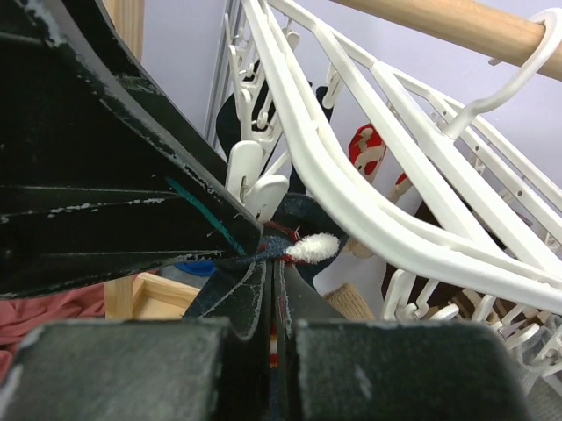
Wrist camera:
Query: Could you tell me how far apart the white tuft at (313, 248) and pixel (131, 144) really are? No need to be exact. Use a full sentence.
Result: From the white tuft at (313, 248) to pixel (131, 144) it is 72 millimeters.
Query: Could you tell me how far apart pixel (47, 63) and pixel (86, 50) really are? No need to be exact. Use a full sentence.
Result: From pixel (47, 63) to pixel (86, 50) it is 9 millimeters.
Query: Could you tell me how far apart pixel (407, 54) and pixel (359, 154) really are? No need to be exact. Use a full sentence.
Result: From pixel (407, 54) to pixel (359, 154) it is 223 millimeters.
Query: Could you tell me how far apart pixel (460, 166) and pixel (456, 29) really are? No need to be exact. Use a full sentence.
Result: From pixel (460, 166) to pixel (456, 29) it is 99 millimeters.
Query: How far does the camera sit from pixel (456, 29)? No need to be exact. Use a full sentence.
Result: Pixel (456, 29) has a depth from the camera of 237 millimeters.
